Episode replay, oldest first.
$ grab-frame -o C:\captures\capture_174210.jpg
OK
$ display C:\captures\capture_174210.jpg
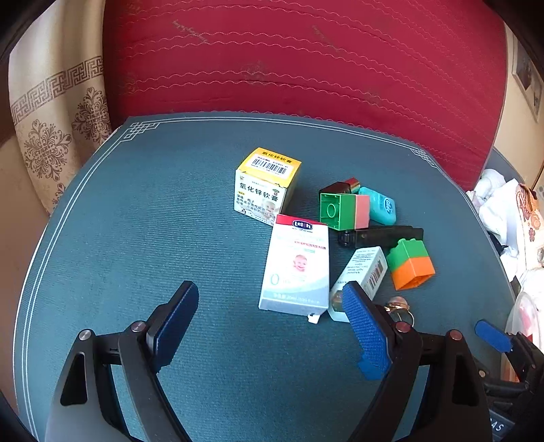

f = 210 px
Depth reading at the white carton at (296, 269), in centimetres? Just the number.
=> 14.2
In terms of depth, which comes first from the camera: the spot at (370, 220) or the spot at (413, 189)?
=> spot at (370, 220)
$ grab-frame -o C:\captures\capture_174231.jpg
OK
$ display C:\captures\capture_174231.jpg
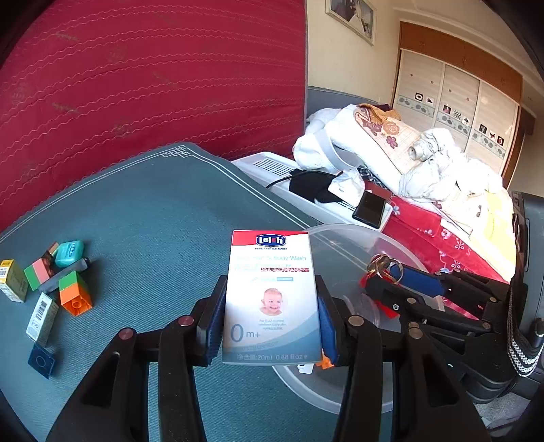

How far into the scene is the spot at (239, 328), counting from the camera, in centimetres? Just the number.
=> 8.7
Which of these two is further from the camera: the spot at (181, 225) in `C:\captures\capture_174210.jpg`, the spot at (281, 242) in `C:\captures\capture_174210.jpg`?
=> spot at (181, 225) in `C:\captures\capture_174210.jpg`
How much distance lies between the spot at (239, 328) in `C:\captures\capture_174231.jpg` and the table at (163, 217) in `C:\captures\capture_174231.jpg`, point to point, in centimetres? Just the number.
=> 26.1
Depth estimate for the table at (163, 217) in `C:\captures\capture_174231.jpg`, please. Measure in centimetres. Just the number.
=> 29.3
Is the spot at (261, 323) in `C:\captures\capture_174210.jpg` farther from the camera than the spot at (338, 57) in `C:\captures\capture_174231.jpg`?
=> no
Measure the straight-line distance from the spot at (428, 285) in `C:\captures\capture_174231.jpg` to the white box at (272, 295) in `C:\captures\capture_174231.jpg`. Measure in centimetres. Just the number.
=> 14.1
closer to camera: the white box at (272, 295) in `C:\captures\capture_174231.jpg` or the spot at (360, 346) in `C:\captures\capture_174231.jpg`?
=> spot at (360, 346) in `C:\captures\capture_174231.jpg`
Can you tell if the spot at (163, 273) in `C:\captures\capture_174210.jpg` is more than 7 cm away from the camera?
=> yes
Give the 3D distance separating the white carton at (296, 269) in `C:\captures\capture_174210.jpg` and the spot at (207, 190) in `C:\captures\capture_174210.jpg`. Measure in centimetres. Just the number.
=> 13.4
